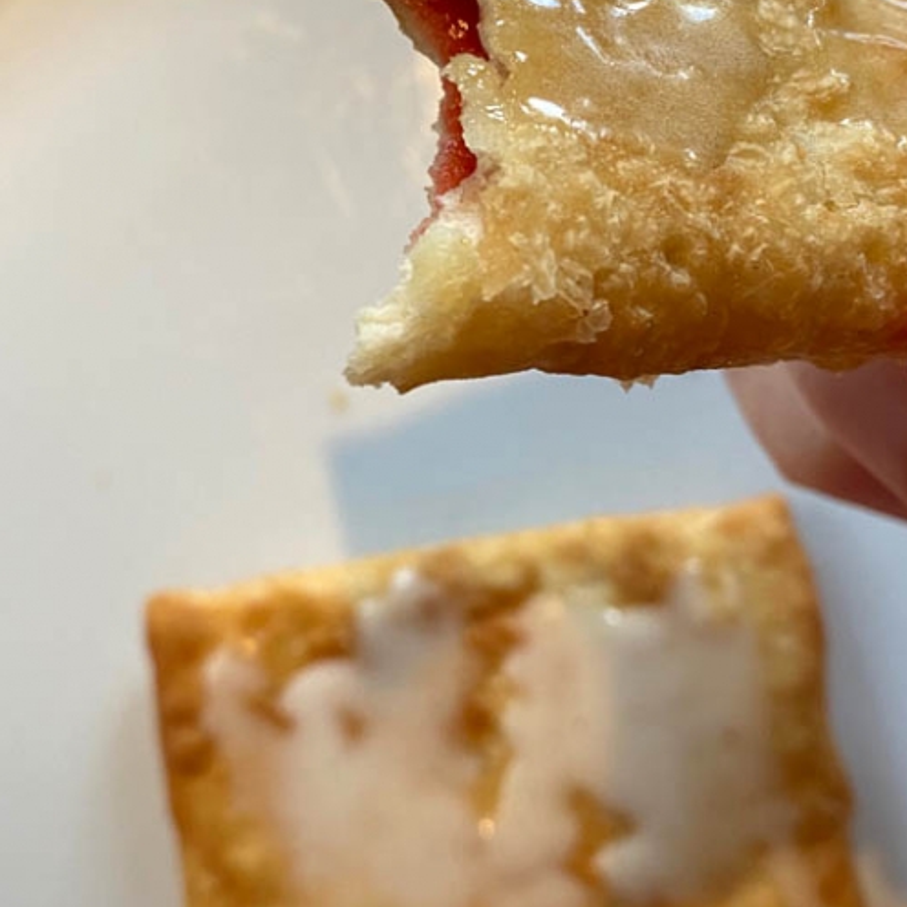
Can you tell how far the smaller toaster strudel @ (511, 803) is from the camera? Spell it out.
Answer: twenty-eight centimetres
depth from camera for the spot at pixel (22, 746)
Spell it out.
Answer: twenty-nine centimetres
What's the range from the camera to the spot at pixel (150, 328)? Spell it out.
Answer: thirty-one centimetres
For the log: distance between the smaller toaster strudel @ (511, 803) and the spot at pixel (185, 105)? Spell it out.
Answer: eleven centimetres
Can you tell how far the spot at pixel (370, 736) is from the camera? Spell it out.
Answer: twenty-eight centimetres
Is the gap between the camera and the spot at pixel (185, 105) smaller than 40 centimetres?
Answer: yes
